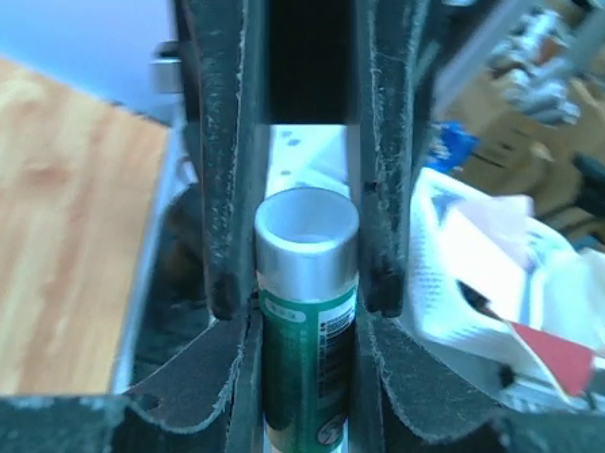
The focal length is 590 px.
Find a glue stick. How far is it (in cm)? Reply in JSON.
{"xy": [307, 218], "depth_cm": 10.4}
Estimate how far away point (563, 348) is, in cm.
72.3
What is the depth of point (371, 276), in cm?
9.9
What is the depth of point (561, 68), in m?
2.73
